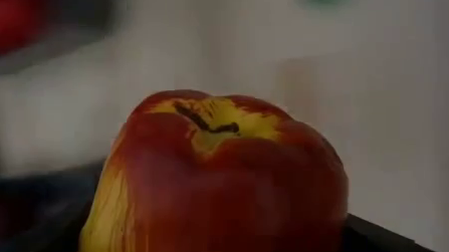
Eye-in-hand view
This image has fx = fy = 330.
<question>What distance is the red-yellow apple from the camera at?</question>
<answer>Looks like 2.5 inches.</answer>
